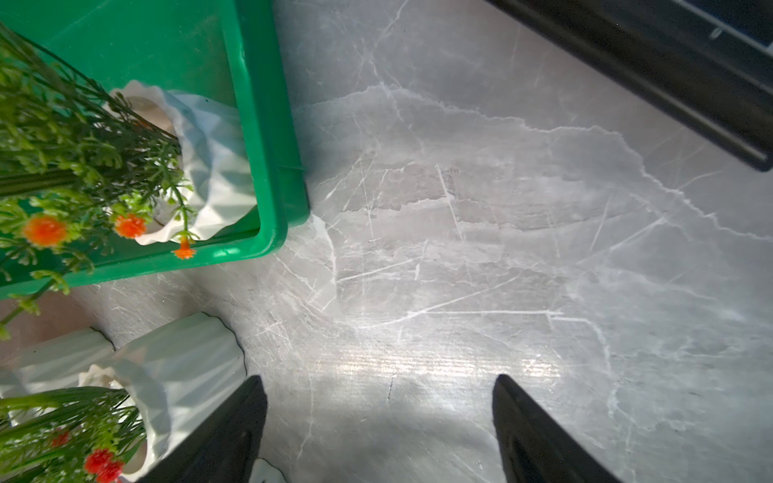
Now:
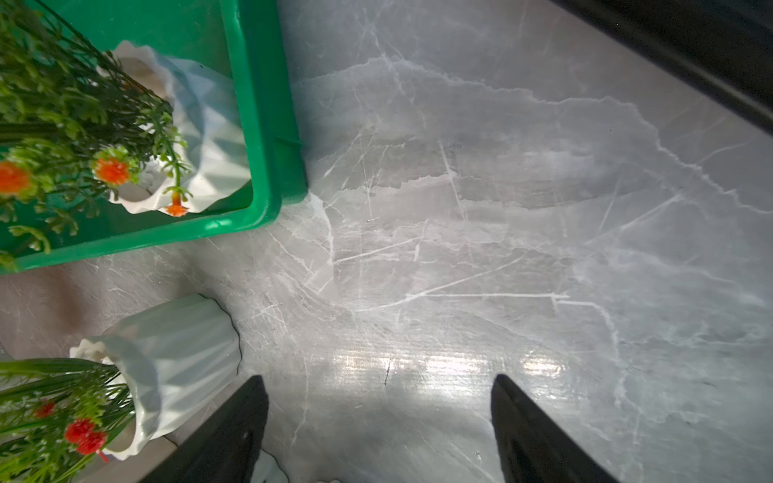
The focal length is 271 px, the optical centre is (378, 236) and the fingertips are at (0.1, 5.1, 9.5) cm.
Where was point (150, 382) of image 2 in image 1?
[160, 405]
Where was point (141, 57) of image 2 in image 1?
[150, 97]
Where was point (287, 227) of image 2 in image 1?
[290, 247]
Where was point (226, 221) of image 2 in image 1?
[234, 249]
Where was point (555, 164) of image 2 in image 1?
[547, 188]
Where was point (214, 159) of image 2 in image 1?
[222, 190]
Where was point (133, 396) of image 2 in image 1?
[143, 419]
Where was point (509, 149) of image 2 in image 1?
[504, 174]
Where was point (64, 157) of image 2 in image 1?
[83, 203]
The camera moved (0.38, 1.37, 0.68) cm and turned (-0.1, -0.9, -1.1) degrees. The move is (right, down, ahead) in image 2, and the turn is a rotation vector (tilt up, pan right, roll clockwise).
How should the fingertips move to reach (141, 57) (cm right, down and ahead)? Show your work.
In image 1: (150, 97)
Lens distortion: small
Corrected for the turn = (150, 97) rotated by (0.1, 0.9, 1.1) degrees = (160, 94)
Disparity in y = 94 - 57 = 37 px
Pixels from centre = 94 - 236 = -142 px
Depth = (focal length * move down - pixels from centre * move ahead) / disparity = (271 * 1.37 - (-142) * 0.68) / 37 = (371.27 - (-96.56)) / 37 = 467.83 / 37 = 12.6 cm
Right of the camera: about -11.0 cm
Down from the camera: about -7.7 cm
Offset = (right, down, depth) - fingertips = (-11.0, -7.7, 12.6) - (0.1, 5.1, 9.5) = (-11.1, -12.8, 3.1) cm
Would closing now pinch that exact spot? no
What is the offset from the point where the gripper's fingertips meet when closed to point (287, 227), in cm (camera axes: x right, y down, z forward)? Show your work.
In image 1: (290, 247)
Lens distortion: small, but non-square pixels can throw off triangulation
Depth by eye: about 22.1 cm
Right of the camera = (x - centre x) * depth / focal length = (287 - 378) * 22.1 / 271 = -7.4 cm
Down from the camera = (y - centre y) * depth / focal length = (227 - 236) * 22.1 / 271 = -0.7 cm
Offset = (right, down, depth) - fingertips = (-7.4, -0.7, 22.1) - (0.1, 5.1, 9.5) = (-7.5, -5.8, 12.6) cm
Would closing now pinch that exact spot? no
